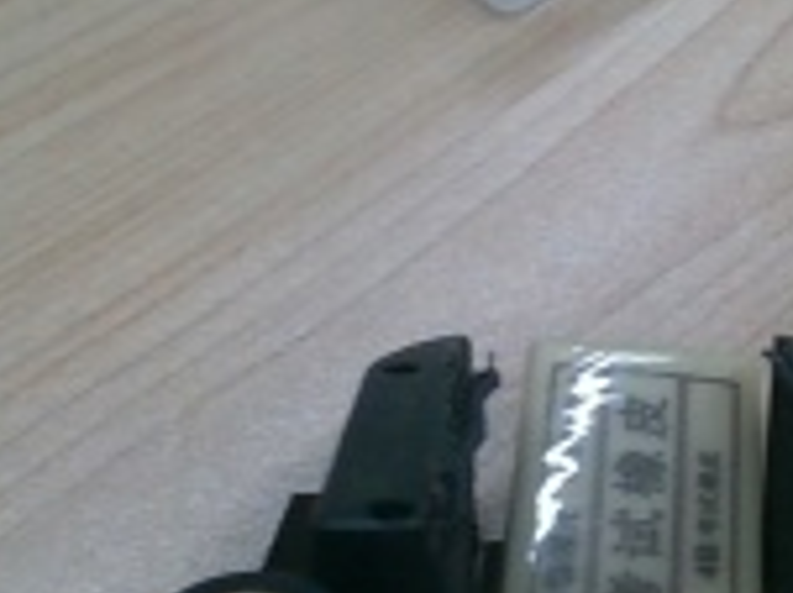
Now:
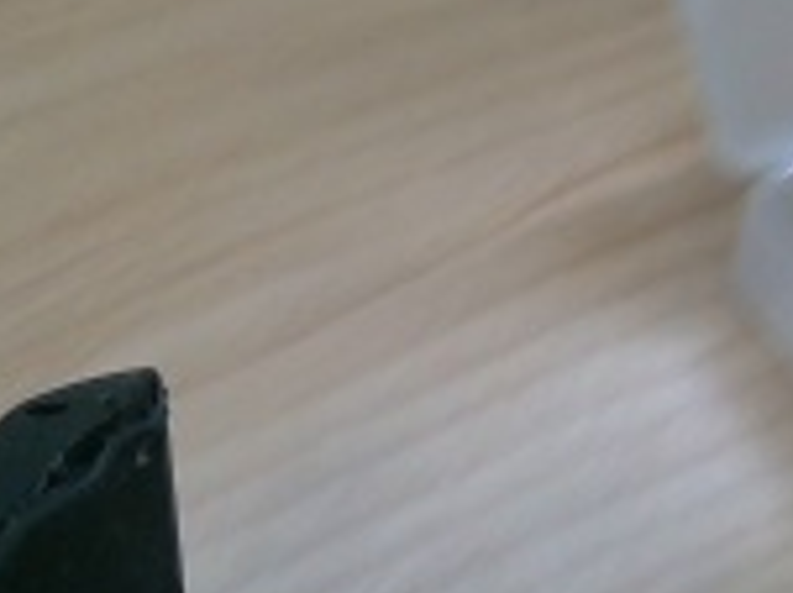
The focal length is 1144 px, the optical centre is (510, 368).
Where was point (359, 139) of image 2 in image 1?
out of view
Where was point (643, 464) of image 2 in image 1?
out of view
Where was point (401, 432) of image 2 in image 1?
out of view
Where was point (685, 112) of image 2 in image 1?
out of view
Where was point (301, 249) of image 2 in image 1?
out of view
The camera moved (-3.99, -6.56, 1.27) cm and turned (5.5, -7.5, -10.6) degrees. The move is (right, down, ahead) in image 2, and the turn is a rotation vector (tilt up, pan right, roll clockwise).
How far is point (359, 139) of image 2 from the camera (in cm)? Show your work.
In image 1: out of view, so can't triangulate
Depth by eye ≈ 18.8 cm
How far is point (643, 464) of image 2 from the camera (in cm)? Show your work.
In image 1: out of view, so can't triangulate
Depth by eye ≈ 15.5 cm
